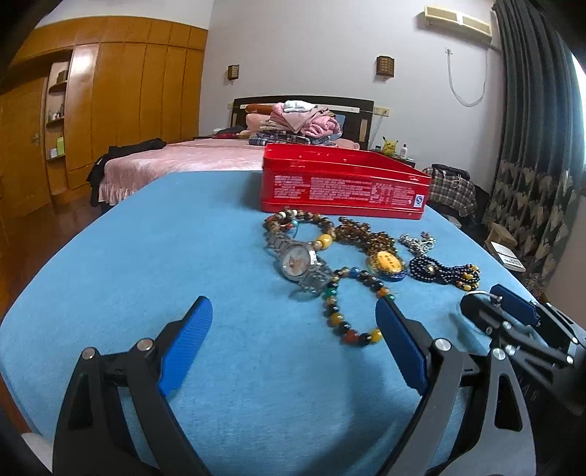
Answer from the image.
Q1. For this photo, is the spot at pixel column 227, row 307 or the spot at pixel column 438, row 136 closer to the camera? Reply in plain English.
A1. Out of the spot at pixel column 227, row 307 and the spot at pixel column 438, row 136, closest to the camera is the spot at pixel column 227, row 307.

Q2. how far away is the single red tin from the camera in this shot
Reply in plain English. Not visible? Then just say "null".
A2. From the lens, the single red tin is about 27.4 centimetres away.

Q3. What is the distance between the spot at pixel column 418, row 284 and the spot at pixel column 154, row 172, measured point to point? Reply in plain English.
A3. The 3D distance between the spot at pixel column 418, row 284 and the spot at pixel column 154, row 172 comes to 103.3 centimetres.

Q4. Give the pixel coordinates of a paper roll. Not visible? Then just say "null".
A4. null

